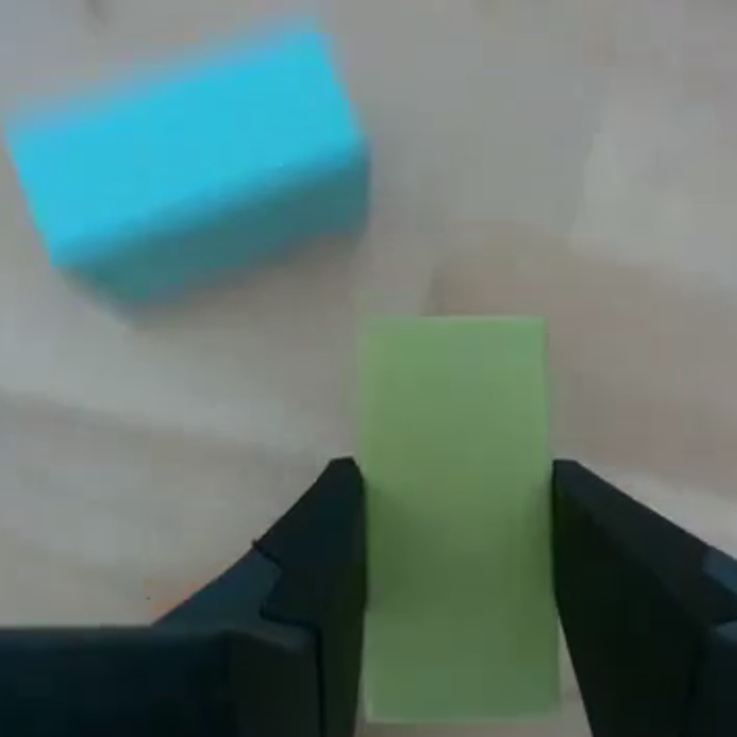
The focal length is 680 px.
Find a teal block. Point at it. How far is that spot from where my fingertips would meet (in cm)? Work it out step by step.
Where the fingertips would meet: pixel (452, 498), depth ≈ 11.0 cm
Teal block: pixel (186, 159), depth ≈ 12.1 cm
Ahead = object depth − fingertip depth = 12.1 − 11.0 = 1.1 cm
Right of the fingertips ≈ -4.7 cm
Down from the fingertips ≈ -5.9 cm
Distance = √(ahead² + right² + down²) = √(1.1² + (-4.7)² + (-5.9)²) = 7.6 cm
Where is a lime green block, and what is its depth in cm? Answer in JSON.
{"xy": [454, 500], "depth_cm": 10.3}
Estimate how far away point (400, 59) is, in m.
0.160
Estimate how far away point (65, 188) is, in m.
0.120
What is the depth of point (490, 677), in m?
0.102
